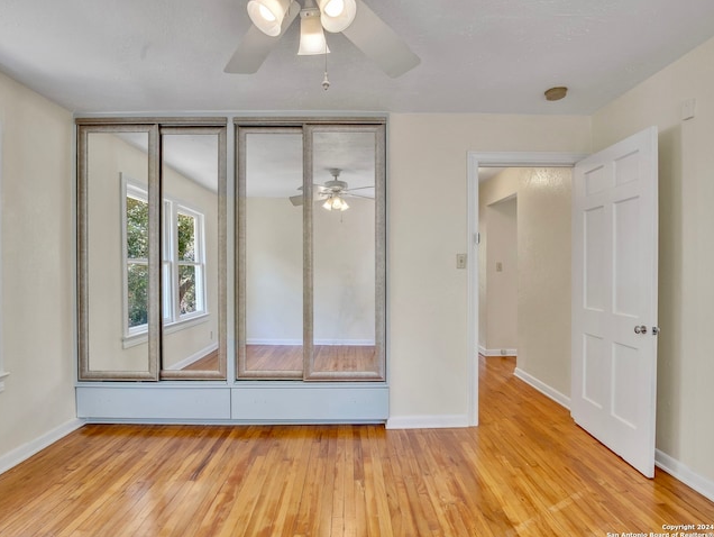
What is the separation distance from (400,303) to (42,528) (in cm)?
238

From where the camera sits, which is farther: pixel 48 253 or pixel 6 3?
pixel 48 253

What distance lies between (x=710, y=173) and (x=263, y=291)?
2926mm

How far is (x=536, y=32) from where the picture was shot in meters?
1.81

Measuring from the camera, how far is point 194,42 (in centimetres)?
188

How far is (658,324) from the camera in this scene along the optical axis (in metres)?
2.24

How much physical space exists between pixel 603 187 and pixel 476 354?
5.02 feet

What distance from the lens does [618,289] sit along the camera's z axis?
2334mm

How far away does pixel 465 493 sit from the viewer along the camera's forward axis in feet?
6.39

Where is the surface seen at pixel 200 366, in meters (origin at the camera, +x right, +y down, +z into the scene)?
(-1.25, 0.78, 2.76)

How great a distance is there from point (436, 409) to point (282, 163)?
7.65 ft

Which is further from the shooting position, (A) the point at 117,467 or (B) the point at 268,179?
(B) the point at 268,179

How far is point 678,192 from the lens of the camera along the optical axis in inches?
83.0

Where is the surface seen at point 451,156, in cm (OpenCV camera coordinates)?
(76, -89, 278)

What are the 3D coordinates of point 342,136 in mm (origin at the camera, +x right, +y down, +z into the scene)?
(-113, -1053, 2777)

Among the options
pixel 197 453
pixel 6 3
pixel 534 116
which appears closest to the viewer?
pixel 6 3

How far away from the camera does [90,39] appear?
186 centimetres

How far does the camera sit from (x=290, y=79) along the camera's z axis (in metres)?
2.26

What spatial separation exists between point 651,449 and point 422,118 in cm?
267

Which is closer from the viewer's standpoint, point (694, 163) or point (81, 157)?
point (694, 163)

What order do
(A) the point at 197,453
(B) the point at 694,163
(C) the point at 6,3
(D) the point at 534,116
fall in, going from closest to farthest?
(C) the point at 6,3 < (B) the point at 694,163 < (A) the point at 197,453 < (D) the point at 534,116

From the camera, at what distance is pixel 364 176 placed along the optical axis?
9.08 ft

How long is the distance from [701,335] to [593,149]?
156 centimetres
